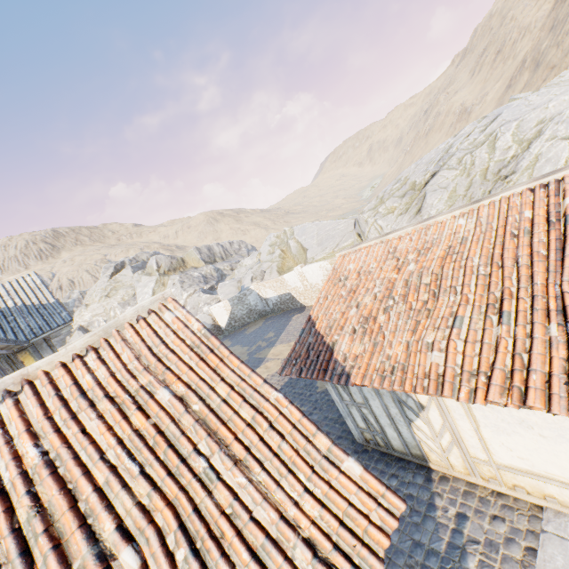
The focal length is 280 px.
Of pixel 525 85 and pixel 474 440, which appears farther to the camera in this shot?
pixel 525 85

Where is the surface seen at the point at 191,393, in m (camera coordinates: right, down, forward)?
(-1.17, 1.38, 3.59)

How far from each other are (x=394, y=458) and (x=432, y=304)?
426 cm

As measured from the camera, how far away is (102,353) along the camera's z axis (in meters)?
3.99

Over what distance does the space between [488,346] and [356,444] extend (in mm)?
5358

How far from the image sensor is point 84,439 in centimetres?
312

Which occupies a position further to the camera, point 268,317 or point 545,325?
point 268,317

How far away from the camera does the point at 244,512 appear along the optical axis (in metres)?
2.75

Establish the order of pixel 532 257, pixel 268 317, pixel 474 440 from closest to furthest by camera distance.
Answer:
pixel 532 257 → pixel 474 440 → pixel 268 317

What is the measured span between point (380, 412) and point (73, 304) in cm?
5888

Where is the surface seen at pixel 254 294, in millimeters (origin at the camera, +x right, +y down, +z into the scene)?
(-2800, 961, 26750)

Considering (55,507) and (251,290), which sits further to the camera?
(251,290)

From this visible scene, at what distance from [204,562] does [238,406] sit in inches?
55.1

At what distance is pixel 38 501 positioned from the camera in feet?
8.95

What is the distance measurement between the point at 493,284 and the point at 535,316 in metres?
0.90

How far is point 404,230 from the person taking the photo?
23.5 ft

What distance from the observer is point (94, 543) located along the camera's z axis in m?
2.54

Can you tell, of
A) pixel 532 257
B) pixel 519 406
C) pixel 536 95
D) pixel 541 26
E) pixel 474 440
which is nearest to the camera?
pixel 519 406

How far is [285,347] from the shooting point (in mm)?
16906

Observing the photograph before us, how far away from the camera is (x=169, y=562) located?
247 cm

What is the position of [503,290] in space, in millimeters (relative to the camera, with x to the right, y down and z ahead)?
(3208, 85, 4164)

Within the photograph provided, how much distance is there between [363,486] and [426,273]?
4.02 metres

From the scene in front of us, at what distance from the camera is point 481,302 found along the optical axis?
436 cm
